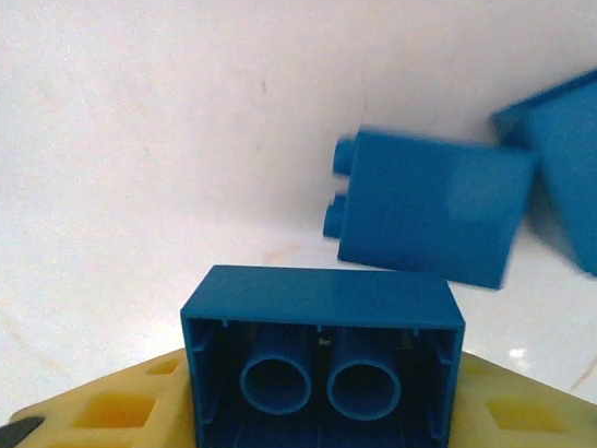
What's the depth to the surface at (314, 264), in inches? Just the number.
5.3
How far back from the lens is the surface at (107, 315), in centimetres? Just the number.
15.5
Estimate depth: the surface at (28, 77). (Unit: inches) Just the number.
5.5
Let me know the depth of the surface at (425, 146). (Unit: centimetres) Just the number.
9.0
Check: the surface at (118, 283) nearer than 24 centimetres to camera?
yes
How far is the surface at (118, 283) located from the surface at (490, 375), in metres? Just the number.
0.122
